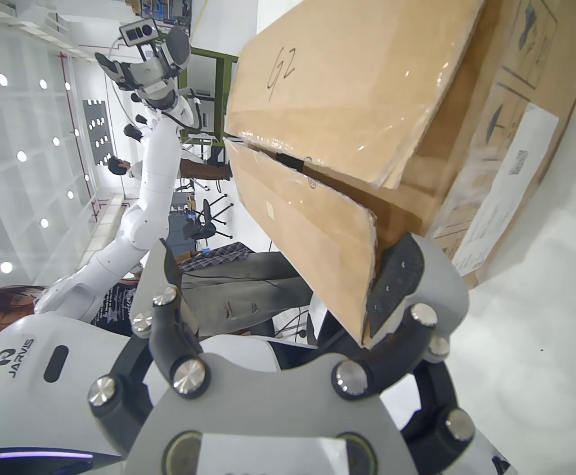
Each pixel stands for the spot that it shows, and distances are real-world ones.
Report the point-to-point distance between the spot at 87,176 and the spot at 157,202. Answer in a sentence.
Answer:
A string stretched from the spot at 87,176 to the spot at 157,202 would measure 6.62 meters.
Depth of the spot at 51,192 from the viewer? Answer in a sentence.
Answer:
The camera sees the spot at 51,192 at a depth of 4.38 meters.
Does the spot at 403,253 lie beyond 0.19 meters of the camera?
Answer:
no
